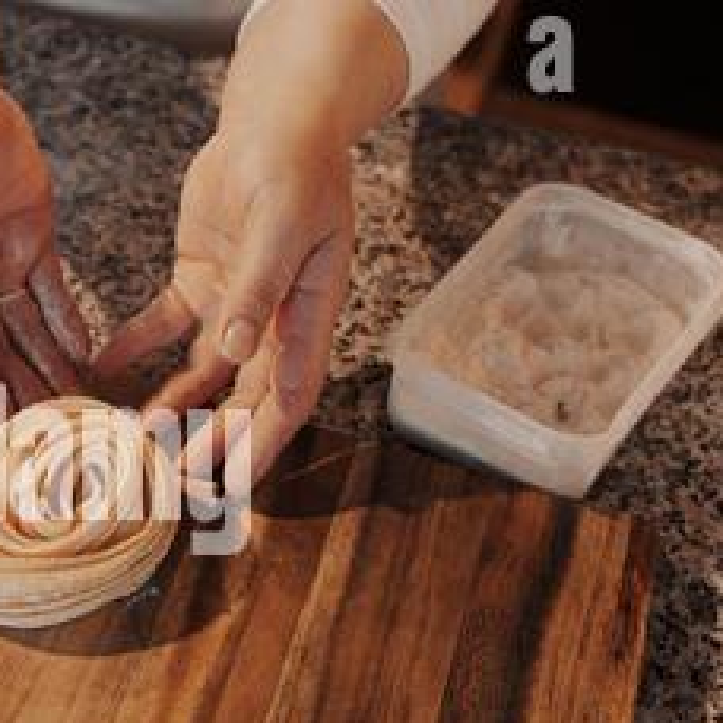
What is the depth value of the raw pasta dough at (52, 515)? No need to be exact.
88 cm.
the clear plastic container at (566, 258), width
No need to be exact.
11 cm.
